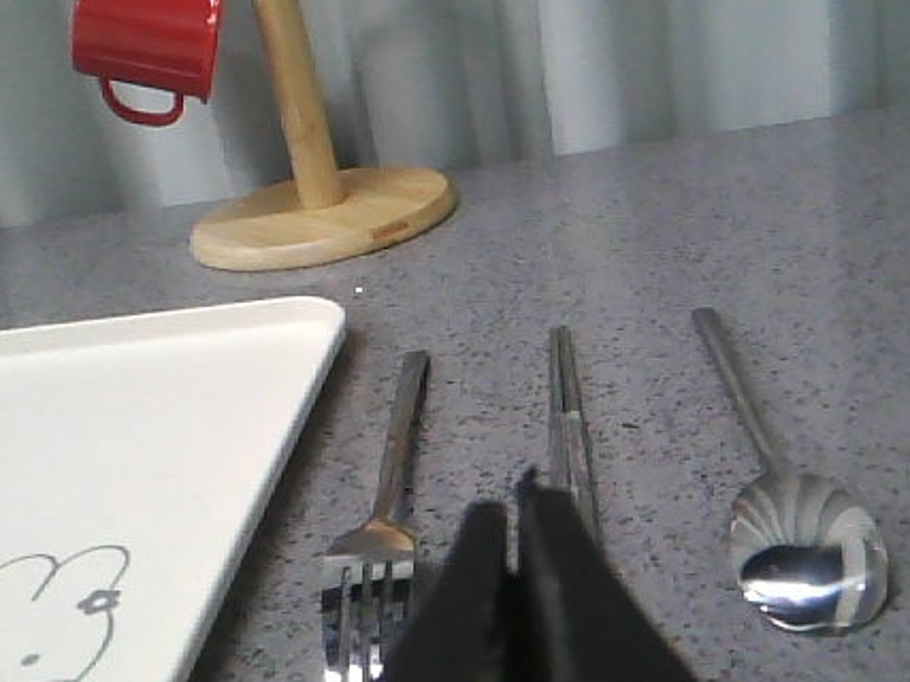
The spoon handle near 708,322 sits 12 inches from the gripper's fingertips.
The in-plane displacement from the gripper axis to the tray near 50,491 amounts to 6 inches to the left and 5 inches down.
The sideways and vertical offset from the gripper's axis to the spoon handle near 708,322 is 3 inches to the right and 3 inches down.
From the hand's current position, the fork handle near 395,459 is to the left.
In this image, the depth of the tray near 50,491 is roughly 14 inches.
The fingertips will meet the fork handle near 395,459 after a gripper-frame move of 2 inches to the left, 4 inches down and 8 inches forward.
